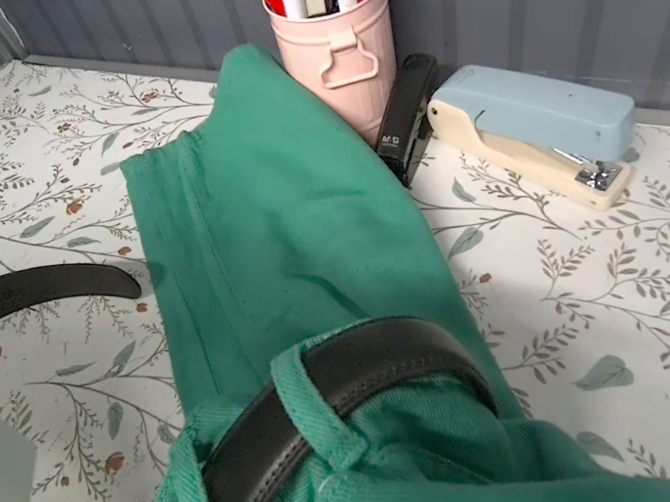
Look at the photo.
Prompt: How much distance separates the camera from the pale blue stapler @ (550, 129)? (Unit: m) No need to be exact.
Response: 0.35 metres

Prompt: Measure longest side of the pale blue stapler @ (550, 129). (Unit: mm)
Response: 136 millimetres

